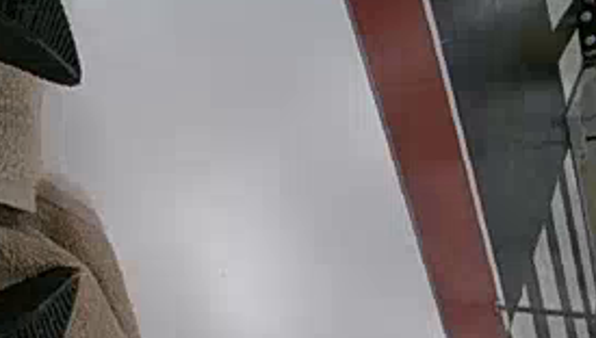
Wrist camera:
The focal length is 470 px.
Pixel (547, 61) — depth? Use a full sentence.
The range from the camera to pixel (547, 61) is 5.50 m.
Pixel (510, 66) — depth? Use a full sentence.
The range from the camera to pixel (510, 66) is 4.25 m.
Pixel (378, 5) — depth? Use a full sentence.
The range from the camera to pixel (378, 5) is 2.38 m.
Pixel (575, 304) — depth? Use a full sentence.
The range from the camera to pixel (575, 304) is 5.34 m.
Pixel (282, 336) — depth? Use a full sentence.
The range from the camera to pixel (282, 336) is 0.36 m.
